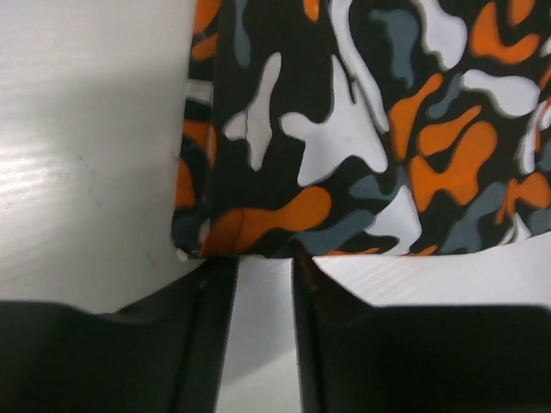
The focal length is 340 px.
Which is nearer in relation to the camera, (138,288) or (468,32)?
(138,288)

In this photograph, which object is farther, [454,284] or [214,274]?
[454,284]

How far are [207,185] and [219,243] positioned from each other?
23 millimetres

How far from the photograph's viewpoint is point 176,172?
0.136 metres

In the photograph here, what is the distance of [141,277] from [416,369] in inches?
4.92

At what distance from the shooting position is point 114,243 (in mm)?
129

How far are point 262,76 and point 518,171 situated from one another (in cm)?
18.7

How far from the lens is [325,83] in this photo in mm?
137

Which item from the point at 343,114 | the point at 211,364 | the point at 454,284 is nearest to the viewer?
the point at 211,364

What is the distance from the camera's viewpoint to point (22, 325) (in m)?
0.033

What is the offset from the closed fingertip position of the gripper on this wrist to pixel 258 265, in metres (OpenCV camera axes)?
(-0.002, 0.010, 0.010)

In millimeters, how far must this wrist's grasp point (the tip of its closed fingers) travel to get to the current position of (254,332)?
46

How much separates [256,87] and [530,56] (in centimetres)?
17.3

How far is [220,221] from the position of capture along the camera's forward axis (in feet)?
0.433

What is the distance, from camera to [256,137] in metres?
0.131

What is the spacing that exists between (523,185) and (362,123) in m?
0.148

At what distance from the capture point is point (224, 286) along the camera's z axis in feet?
0.364

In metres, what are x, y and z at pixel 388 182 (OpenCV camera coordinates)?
(0.054, -0.013, 0.160)

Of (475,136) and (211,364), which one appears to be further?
(475,136)

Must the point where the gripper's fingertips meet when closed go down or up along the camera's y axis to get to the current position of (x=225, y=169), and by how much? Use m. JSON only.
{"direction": "up", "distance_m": 0.032}

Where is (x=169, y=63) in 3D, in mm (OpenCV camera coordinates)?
(-41, -56, 129)

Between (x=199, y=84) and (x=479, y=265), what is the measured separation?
0.227m

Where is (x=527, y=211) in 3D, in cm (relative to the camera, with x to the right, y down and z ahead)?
(17.3, 0.1, 22.9)

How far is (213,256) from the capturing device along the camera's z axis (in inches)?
4.89

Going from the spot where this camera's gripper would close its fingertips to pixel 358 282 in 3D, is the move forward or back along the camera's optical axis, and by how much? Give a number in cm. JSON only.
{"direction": "forward", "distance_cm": 4.1}

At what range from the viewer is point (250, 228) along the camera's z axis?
0.137 meters

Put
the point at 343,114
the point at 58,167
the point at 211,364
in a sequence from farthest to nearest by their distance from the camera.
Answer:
the point at 343,114 > the point at 58,167 > the point at 211,364
